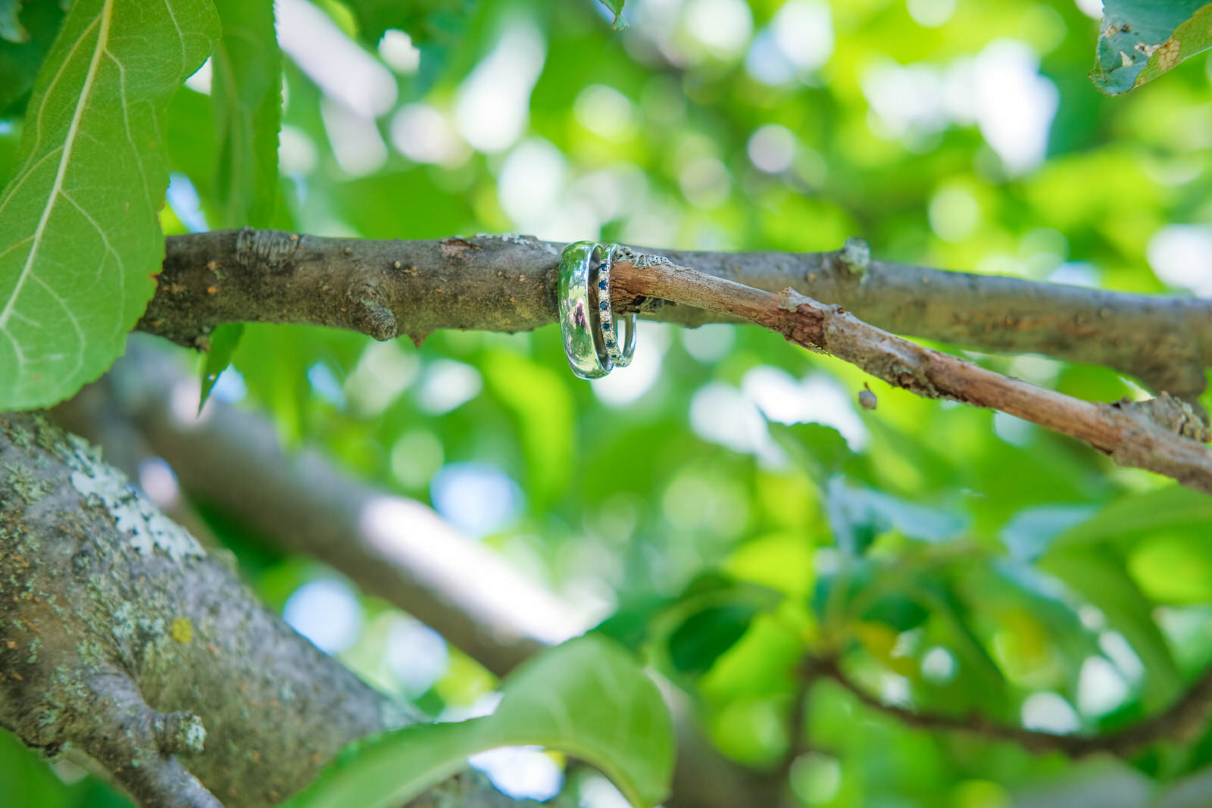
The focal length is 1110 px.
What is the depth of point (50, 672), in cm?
17.5
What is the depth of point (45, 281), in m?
0.164
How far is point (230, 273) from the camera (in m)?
0.189
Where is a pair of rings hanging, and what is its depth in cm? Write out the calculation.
Position in the image: (591, 311)
Edge pixels: (581, 241), (600, 377)
Size in the image = √((600 − 581)² + (377 − 241)²) = 137 px
Physical size ≈ 2.1 cm
Distance = focal length × physical size ÷ size in the image = 1110 × 2.1 ÷ 137 = 17.0 cm
